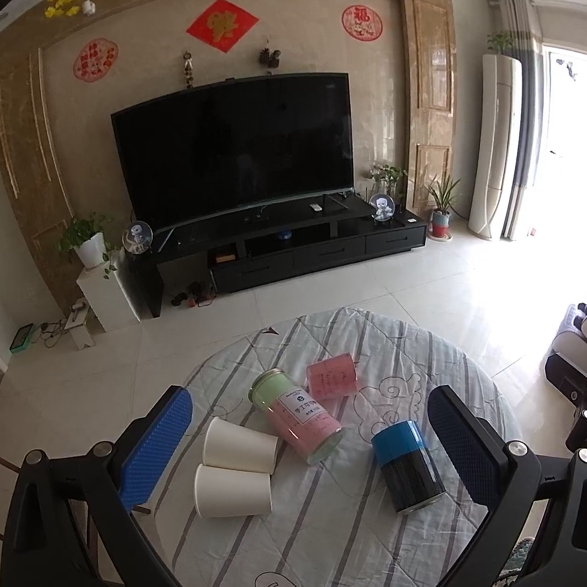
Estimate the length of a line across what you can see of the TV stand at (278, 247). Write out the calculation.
Real size ~ 50.6 cm
Edge pixels: (267, 205), (286, 278)
Size in pixels = sqrt((286 - 267)**2 + (278 - 205)**2) = 75 px
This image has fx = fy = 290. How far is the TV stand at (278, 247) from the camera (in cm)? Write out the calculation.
Distance from the camera = focal length * real size / size in pixels = 290 * 50.6 / 75 = 195.7 cm
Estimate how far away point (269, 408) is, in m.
0.356
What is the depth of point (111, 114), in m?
1.040
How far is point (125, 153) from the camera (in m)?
1.208
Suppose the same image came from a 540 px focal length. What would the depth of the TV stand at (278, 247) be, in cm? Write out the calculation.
Distance from the camera = focal length * real size / size in pixels = 540 * 50.6 / 75 = 364.3 cm
